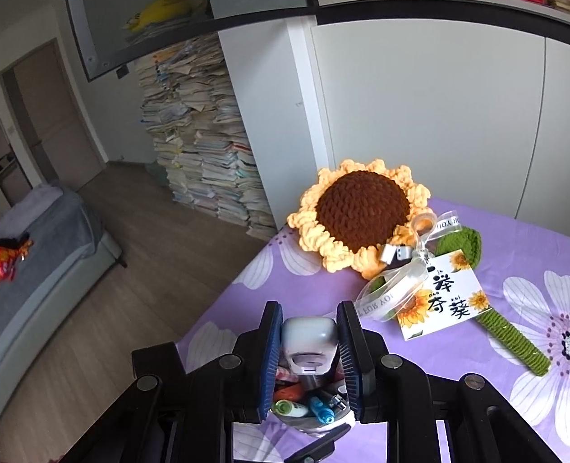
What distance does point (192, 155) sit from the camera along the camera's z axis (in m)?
1.270

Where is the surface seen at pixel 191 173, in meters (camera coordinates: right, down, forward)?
(-0.491, -0.302, 1.375)

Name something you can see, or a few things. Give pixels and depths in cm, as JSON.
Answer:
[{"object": "crochet sunflower", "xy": [359, 215], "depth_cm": 34.3}]

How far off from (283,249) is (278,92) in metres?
0.433

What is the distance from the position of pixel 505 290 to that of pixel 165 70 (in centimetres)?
132.0

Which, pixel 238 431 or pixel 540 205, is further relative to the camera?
pixel 540 205

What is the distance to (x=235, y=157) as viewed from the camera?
42.68 inches

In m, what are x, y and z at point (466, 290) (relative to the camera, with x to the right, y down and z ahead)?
(0.203, 0.067, 0.260)

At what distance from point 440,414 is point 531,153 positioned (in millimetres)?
628

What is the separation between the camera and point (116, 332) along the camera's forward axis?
3.398 ft

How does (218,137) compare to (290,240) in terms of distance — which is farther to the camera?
(218,137)

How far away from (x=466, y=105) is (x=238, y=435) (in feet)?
2.211

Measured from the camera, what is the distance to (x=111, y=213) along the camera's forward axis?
6.426 ft

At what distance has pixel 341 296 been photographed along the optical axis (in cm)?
34.0

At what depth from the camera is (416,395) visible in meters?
0.059

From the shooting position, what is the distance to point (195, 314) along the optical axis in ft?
3.388

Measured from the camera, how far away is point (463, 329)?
257 millimetres

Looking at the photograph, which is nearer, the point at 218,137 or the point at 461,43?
the point at 461,43
